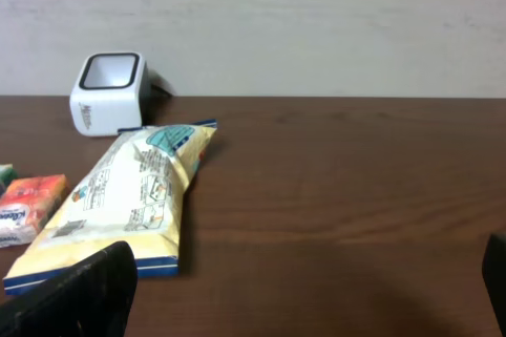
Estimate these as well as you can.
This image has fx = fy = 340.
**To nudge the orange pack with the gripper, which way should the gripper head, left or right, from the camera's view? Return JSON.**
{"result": "left"}

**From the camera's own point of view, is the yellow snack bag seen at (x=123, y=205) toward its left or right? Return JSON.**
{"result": "left"}

